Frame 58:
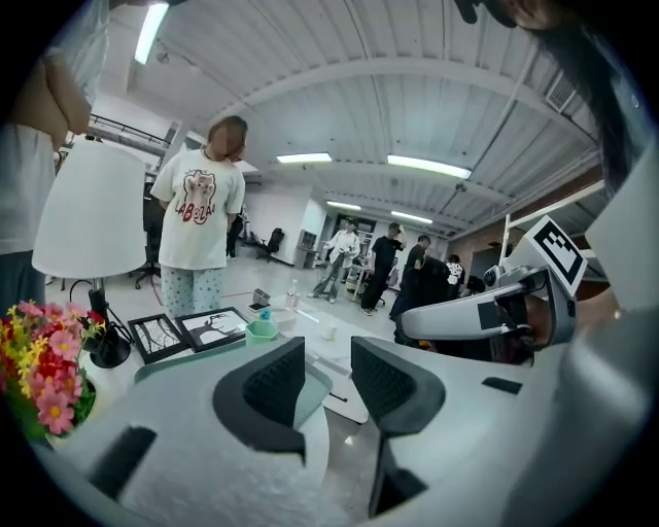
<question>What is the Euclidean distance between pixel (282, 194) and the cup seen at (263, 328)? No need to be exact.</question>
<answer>5.2 metres.</answer>
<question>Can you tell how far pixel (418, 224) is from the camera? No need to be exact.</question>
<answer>4.8 metres.</answer>
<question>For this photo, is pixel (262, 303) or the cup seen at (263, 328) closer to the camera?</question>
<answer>The cup seen at (263, 328).</answer>
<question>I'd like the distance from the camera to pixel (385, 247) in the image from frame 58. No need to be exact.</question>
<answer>2.7 metres.</answer>
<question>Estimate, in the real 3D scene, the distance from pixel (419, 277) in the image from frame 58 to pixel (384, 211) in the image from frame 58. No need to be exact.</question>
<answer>4.1 metres.</answer>
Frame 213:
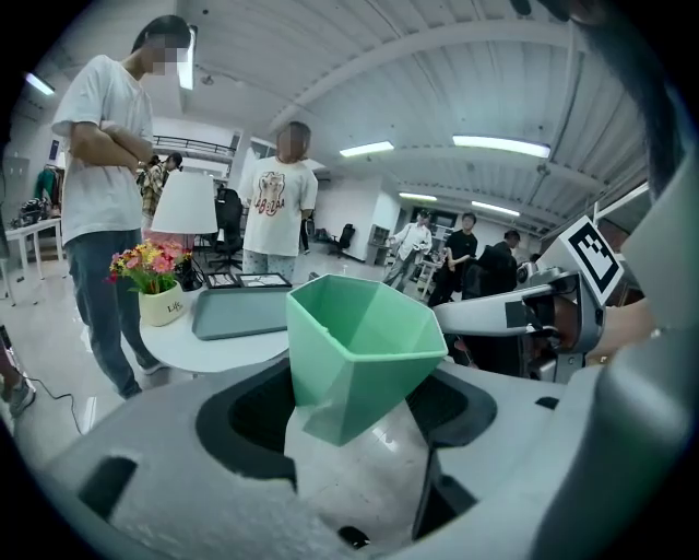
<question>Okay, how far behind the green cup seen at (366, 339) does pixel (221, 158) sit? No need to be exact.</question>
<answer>2.2 metres.</answer>
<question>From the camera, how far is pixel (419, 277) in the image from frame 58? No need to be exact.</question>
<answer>1.2 metres.</answer>
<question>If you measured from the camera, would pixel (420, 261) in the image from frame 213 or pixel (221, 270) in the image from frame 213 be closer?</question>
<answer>Pixel (221, 270) in the image from frame 213.</answer>
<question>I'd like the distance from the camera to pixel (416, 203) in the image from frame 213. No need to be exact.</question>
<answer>5.0 metres.</answer>
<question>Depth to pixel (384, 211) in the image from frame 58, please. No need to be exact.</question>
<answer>4.7 metres.</answer>
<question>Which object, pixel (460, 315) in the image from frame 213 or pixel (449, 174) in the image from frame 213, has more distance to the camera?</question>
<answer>Pixel (449, 174) in the image from frame 213.</answer>
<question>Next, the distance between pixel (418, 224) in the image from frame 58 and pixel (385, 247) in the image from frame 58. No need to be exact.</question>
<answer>3.1 metres.</answer>
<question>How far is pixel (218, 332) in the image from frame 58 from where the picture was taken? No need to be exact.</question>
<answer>0.3 metres.</answer>
